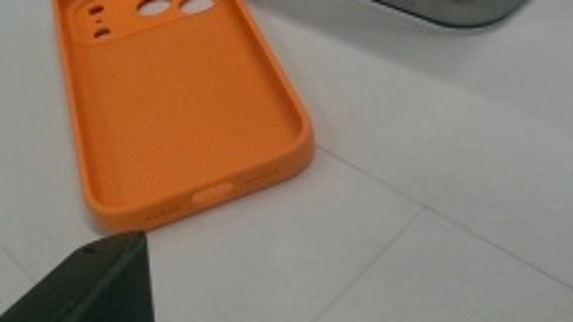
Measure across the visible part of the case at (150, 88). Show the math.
Physical span ≈ 7.7 cm
Endpoints: (72, 115), (270, 49)
Span in the image = √((270 − 72)² + (115 − 49)²) = 209 px
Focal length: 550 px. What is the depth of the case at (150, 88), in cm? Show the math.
Distance from the camera = focal length × physical span ÷ span in the image = 550 × 7.7 ÷ 209 = 20.3 cm
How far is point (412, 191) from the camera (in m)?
0.168
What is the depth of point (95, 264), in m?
0.085
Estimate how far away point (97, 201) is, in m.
0.175
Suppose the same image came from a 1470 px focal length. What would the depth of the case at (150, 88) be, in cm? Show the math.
Distance from the camera = focal length × physical span ÷ span in the image = 1470 × 7.7 ÷ 209 = 54.2 cm
